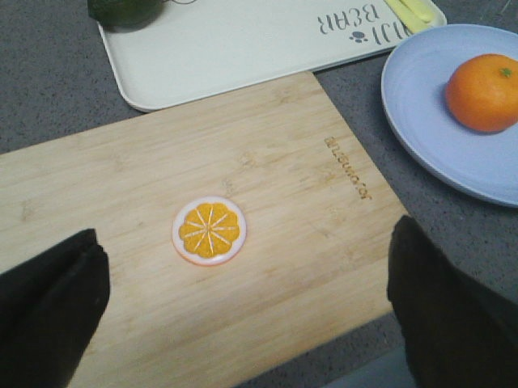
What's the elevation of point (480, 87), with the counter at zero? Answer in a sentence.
Its height is 5.0cm.

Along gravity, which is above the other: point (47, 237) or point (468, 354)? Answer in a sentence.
Point (468, 354) is higher.

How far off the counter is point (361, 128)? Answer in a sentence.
Its height is 0.0cm.

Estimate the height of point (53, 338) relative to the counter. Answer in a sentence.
It's 21.7cm up.

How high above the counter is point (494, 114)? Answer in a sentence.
It's 3.6cm up.

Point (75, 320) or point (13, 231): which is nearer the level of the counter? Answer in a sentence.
Point (13, 231) is lower.

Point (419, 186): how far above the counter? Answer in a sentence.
It's 0.0cm up.

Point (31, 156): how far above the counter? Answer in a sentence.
Its height is 1.6cm.

